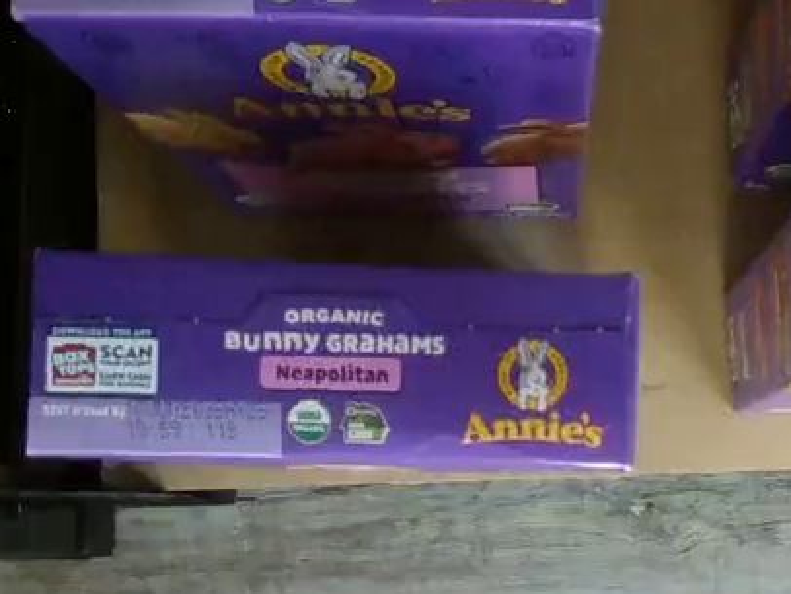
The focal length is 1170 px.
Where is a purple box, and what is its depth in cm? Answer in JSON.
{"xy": [378, 55], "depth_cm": 28.9}
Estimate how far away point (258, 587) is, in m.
0.533
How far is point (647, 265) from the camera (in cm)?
46.8
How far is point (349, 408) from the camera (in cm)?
26.3
